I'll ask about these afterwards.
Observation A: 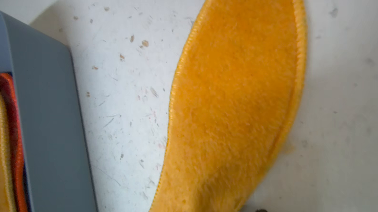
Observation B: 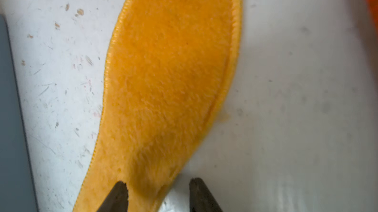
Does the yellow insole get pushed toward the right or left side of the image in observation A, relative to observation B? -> Right
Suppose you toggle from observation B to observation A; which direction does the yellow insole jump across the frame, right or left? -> Right
